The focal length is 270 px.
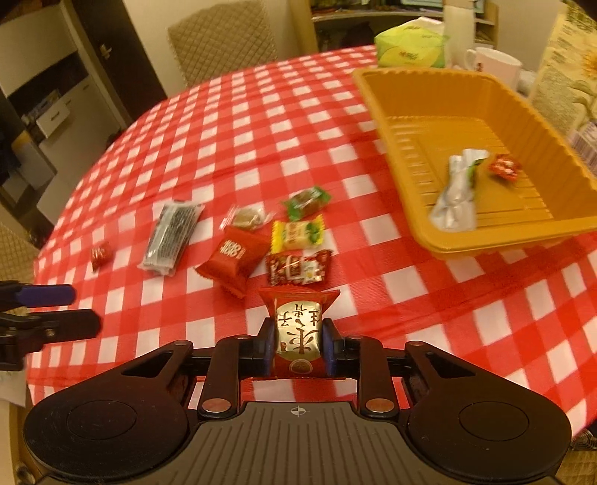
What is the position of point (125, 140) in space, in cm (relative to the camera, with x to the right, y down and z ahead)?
(-38.7, -26.5, 49.7)

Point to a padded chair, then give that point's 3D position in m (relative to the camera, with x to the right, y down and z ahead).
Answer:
(223, 40), at (-0.314, -0.917, 0.881)

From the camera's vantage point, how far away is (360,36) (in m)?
1.00

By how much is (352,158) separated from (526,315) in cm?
23.2

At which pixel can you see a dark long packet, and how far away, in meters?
[172,232], 0.255 meters

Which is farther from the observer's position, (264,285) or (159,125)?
(159,125)

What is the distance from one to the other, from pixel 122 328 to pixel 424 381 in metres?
0.27

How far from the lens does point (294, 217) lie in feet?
0.81

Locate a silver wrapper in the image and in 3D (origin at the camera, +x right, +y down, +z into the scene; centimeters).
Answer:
(457, 190), at (13.9, -5.9, 21.0)

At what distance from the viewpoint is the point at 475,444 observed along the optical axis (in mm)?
38

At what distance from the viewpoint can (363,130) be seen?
317mm

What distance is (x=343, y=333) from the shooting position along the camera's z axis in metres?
0.19

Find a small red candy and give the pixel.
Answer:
(503, 168)

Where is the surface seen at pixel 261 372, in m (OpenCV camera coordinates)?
(-0.013, 0.040, 0.091)

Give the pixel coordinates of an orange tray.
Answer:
(417, 231)

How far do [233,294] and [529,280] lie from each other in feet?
0.83

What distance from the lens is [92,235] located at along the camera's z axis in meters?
0.31

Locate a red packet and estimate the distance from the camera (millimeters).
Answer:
(231, 259), 214 millimeters

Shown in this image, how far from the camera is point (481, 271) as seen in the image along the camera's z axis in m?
0.19

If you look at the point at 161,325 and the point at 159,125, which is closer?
the point at 161,325

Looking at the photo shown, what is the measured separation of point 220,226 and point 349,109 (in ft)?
0.82

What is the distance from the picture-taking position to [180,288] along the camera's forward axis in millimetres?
240

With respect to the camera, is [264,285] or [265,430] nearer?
[265,430]
